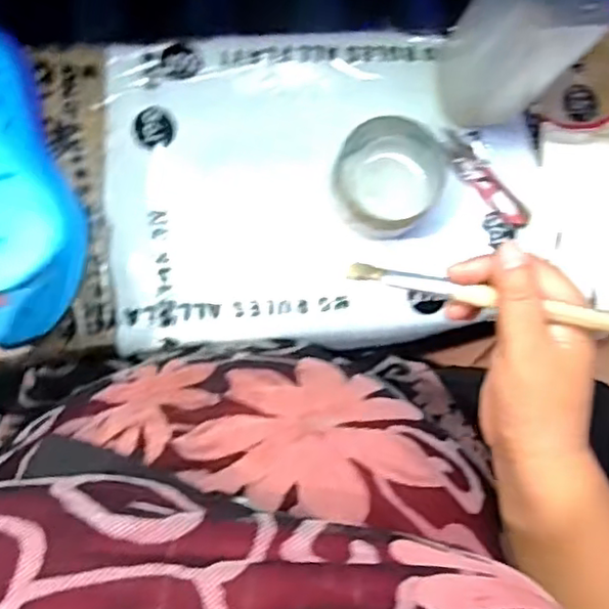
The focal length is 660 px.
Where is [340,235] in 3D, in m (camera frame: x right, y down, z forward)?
(0.029, -0.055, 0.532)

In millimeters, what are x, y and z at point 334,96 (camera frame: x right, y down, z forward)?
(25, -170, 540)

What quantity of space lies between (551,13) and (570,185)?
17.9cm

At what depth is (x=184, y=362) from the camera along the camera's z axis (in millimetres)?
401

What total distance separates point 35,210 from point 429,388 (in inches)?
13.59

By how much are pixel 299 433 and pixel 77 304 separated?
0.833ft

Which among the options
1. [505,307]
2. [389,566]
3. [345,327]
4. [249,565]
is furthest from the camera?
[345,327]

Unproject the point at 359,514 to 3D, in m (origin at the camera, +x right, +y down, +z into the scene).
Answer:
(0.027, 0.101, 0.313)

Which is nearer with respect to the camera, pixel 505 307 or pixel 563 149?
pixel 505 307

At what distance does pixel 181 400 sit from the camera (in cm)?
35.0

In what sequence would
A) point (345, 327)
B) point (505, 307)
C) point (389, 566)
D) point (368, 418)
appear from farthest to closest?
point (345, 327)
point (368, 418)
point (505, 307)
point (389, 566)

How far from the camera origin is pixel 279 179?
1.754 ft

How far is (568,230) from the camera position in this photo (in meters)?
0.540

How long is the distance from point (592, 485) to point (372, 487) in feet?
0.385

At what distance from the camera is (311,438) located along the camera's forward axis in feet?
1.110

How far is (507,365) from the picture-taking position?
32.2 centimetres

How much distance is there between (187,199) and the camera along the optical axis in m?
0.531

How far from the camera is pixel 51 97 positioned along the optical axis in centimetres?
53.5

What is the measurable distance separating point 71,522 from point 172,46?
1.382 ft

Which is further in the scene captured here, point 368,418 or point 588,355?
point 368,418

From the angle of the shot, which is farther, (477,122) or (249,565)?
(477,122)

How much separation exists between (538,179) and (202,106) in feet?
0.928

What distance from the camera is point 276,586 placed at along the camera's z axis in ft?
0.747
